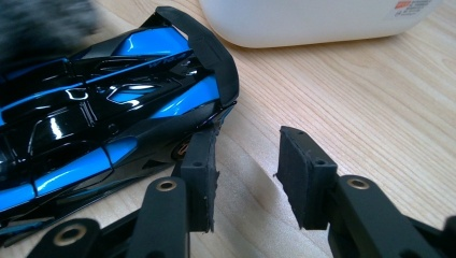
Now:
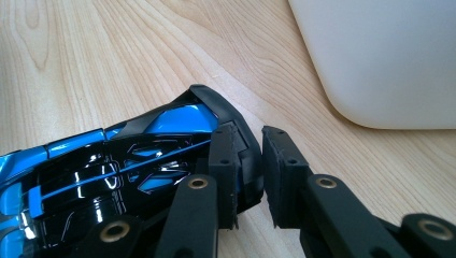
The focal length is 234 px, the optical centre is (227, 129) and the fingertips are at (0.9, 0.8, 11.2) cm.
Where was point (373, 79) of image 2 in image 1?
out of view
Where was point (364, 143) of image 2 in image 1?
[271, 66]
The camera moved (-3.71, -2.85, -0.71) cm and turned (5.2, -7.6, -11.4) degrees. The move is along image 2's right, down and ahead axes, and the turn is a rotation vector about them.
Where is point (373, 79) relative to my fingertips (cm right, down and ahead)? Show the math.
Same point in image 1: out of view, so can't triangulate
Depth by eye: about 13.7 cm
Right of the camera: about 8.7 cm
Down from the camera: about -3.0 cm
Offset = (right, down, depth) - fingertips = (8.7, -3.0, 13.7) - (0.9, 0.8, 11.2) = (7.8, -3.8, 2.5) cm
If I closed now, would that point be between the fingertips? no
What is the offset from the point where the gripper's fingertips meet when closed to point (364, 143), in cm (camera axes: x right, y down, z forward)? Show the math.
Same point in image 1: (271, 66)
Lens distortion: small
With the camera's turn undone = (271, 66) rotated by (-5.2, 7.6, 11.4) degrees = (313, 99)
Parallax in x = 313 - 364 = -51 px
Pixels from centre = 313 - 227 = 86 px
Depth = (focal length * move right - pixels from centre * move ahead) / parallax = (234 * (-3.71) - 86 * (-0.71)) / (-51) = (-868.14 - (-61.06)) / (-51) = -807.08 / (-51) = 15.8 cm
Right of the camera = (x - centre x) * depth / focal length = (364 - 227) * 15.8 / 234 = 9.3 cm
Down from the camera = (y - centre y) * depth / focal length = (143 - 129) * 15.8 / 234 = 0.9 cm
Offset = (right, down, depth) - fingertips = (9.3, 0.9, 15.8) - (0.9, 0.8, 11.2) = (8.4, 0.1, 4.6) cm
If I closed now, would that point be between the fingertips? no
